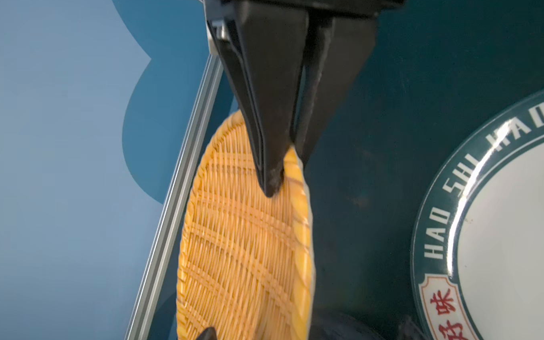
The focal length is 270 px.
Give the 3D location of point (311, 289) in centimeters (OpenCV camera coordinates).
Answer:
(1.4, 4.0, 9.4)

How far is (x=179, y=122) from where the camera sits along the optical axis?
566 millimetres

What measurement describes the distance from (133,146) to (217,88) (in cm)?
18.2

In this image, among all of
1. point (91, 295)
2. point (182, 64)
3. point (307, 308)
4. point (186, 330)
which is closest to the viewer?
point (307, 308)

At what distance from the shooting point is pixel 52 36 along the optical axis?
473 millimetres

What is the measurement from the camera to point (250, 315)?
149 mm

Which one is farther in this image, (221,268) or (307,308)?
(221,268)

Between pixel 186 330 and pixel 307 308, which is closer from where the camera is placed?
pixel 307 308

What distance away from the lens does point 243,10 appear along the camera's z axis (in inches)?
3.10

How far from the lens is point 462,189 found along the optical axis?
17.0 cm

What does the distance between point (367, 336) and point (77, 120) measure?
51.8cm

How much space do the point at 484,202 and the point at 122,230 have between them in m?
0.532

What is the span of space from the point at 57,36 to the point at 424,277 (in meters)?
0.596

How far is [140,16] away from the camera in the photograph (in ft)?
1.777

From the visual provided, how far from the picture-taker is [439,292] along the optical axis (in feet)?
0.532

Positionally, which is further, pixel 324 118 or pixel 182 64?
pixel 182 64

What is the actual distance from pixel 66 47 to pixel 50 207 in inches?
9.36

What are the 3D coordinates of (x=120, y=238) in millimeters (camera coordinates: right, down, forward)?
(-260, 112, 500)

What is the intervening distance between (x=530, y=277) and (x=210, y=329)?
0.177 m

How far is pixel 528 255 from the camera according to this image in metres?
0.139

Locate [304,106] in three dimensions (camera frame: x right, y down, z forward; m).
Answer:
(0.014, -0.023, 0.109)

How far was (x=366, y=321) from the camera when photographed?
0.217 m

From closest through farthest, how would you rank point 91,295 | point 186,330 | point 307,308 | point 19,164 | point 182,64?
point 307,308 < point 186,330 < point 19,164 < point 91,295 < point 182,64
